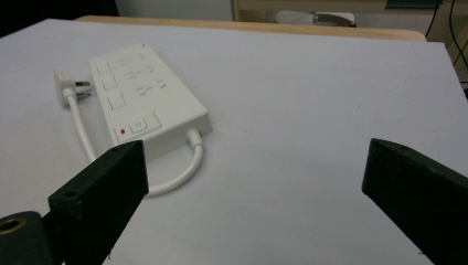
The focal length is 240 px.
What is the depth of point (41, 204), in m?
0.19
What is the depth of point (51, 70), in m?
0.38
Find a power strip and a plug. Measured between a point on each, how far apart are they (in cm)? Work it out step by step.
Power strip: pixel (153, 109), depth ≈ 22.8 cm
Plug: pixel (65, 82), depth ≈ 27.4 cm
Offset in the image plane ≈ 12.3 cm
Depth offset = 27.4 - 22.8 = 4.6 cm
Straight-line distance = √(offset in the image plane² + depth offset²) = √(12.3² + 4.6²) = 13.1 cm
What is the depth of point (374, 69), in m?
0.29
